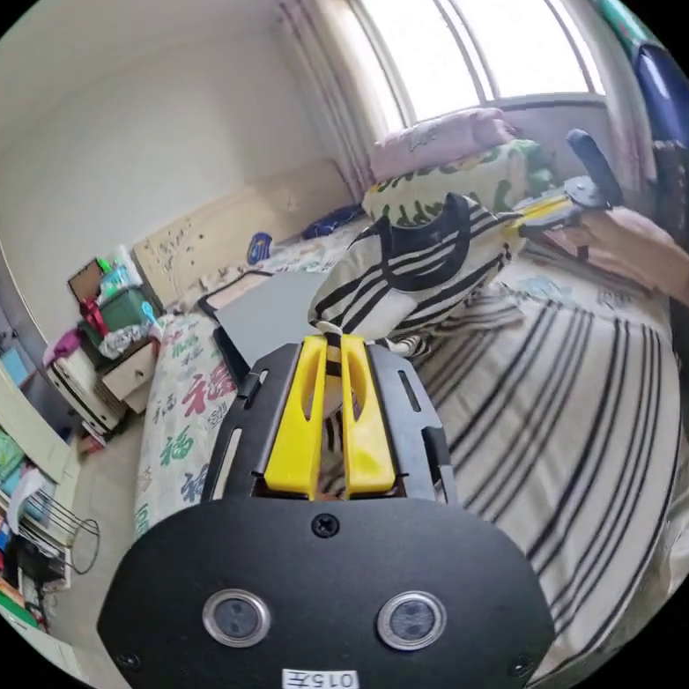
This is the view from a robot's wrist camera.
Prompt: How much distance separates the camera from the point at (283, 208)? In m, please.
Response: About 2.57 m

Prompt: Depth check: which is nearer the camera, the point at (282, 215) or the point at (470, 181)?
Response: The point at (470, 181)

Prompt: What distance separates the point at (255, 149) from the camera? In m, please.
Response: About 2.17 m

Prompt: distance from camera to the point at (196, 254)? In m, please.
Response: About 2.21 m

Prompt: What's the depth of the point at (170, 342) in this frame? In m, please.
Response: About 1.42 m

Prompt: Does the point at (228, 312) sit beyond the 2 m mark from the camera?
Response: No

